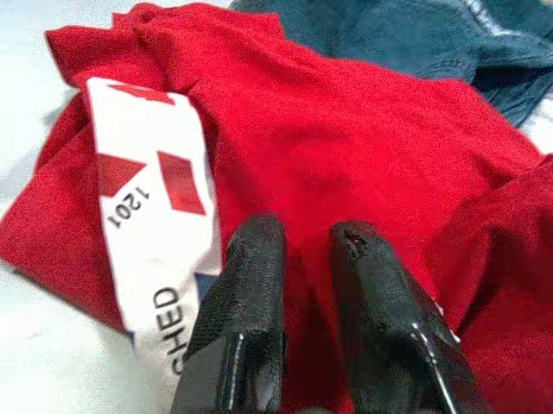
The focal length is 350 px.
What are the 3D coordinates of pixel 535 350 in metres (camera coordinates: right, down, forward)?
(0.066, 0.037, 0.092)

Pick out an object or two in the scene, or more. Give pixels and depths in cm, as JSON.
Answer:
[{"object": "white printed label", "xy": [160, 224], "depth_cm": 11.3}, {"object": "red garment", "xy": [346, 129], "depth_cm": 13.4}]

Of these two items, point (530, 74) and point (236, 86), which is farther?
point (530, 74)

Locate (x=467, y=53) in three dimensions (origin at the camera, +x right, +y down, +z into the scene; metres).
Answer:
(0.131, -0.110, 0.247)

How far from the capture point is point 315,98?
160 millimetres

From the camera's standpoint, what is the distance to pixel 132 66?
0.175 m

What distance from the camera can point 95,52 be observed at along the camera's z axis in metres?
0.174

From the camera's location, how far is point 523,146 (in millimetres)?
175

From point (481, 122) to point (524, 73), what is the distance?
125 mm

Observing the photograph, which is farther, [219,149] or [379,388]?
[219,149]

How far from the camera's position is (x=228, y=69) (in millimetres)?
165

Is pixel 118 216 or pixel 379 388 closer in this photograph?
pixel 379 388

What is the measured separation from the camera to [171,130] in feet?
0.414

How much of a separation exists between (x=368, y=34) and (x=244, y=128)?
0.237m

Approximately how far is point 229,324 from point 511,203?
9.7 cm

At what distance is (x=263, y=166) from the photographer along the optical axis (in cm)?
11.8

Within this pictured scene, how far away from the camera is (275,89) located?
163 mm

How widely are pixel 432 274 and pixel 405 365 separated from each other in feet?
0.183
